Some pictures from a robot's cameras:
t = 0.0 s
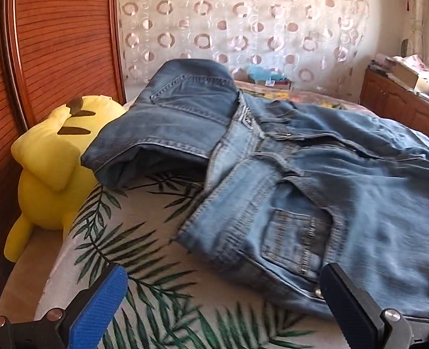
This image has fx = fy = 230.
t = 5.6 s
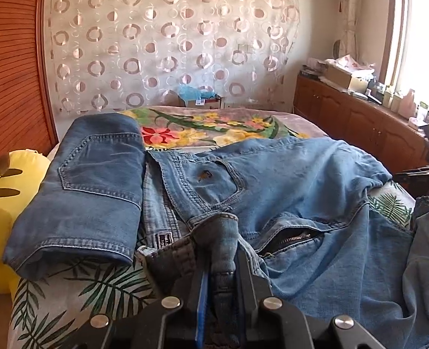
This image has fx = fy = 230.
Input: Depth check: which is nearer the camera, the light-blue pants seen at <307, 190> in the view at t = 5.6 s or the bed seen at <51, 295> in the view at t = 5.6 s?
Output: bed
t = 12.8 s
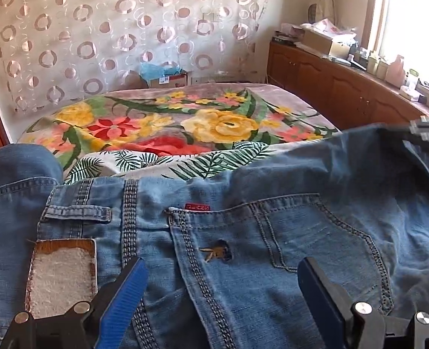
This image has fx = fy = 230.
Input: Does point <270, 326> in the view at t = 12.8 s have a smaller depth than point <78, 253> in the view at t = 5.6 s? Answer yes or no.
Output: Yes.
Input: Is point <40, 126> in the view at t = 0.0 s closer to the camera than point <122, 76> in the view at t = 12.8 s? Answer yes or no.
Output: Yes.
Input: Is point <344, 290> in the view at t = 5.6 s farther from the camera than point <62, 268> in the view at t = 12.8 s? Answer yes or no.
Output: Yes.
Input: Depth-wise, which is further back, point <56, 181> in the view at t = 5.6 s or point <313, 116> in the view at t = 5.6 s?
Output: point <313, 116> in the view at t = 5.6 s
